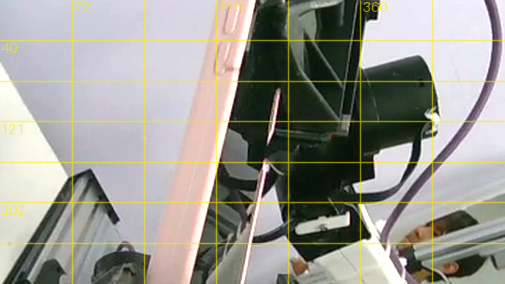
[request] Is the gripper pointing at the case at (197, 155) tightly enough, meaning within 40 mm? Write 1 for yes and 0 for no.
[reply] 1
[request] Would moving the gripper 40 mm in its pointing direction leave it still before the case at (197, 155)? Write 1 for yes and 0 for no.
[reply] 0
